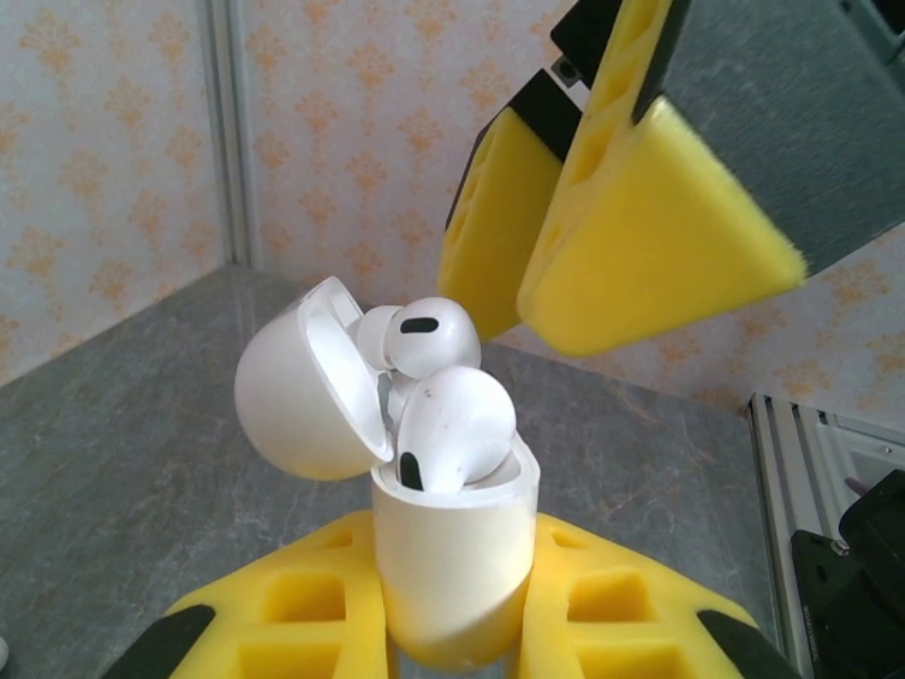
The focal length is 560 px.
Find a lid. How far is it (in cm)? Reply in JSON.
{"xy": [306, 385], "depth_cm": 5.9}
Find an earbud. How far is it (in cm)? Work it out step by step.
Pixel: (457, 427)
Edges: (453, 491), (460, 366)
Apparent size = sqrt((460 - 453)**2 + (491 - 366)**2) = 125 px
Physical size ~ 1.5 cm
Distance = focal length * physical size / apparent size = 560 * 1.5 / 125 = 6.7 cm
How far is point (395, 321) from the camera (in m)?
0.091
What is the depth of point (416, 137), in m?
0.662
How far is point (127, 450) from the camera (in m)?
0.482
